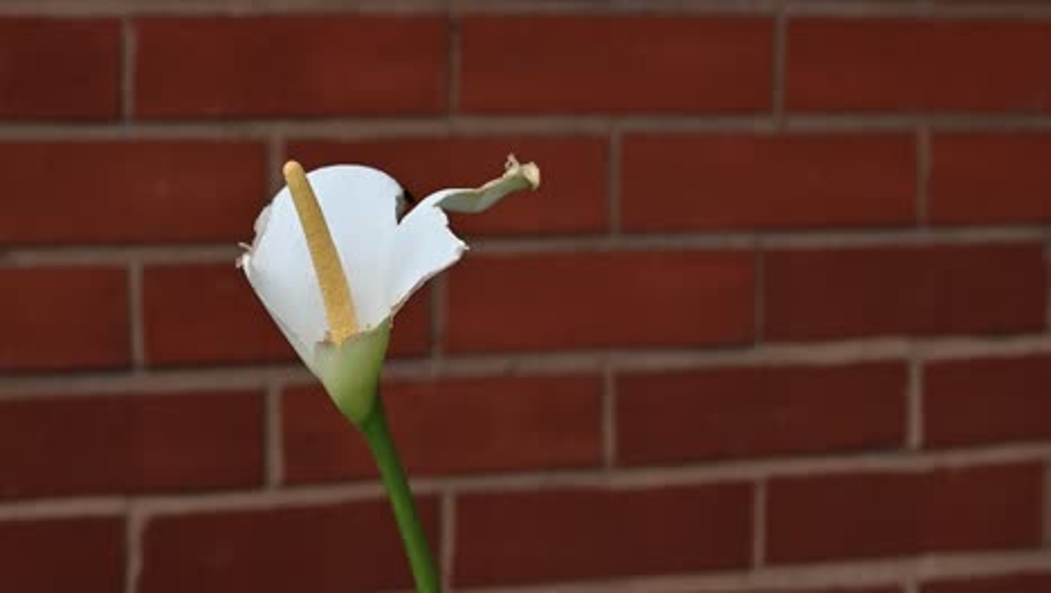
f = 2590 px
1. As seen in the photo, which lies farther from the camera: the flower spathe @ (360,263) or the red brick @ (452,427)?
red brick
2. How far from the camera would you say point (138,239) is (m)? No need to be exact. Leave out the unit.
1.6
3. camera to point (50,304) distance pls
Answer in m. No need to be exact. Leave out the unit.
1.6
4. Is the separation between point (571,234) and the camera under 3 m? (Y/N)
Y
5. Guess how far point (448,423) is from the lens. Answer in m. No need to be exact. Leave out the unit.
1.6
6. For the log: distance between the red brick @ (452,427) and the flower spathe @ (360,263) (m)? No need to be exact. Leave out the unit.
0.7
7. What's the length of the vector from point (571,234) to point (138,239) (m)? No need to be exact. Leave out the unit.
0.3
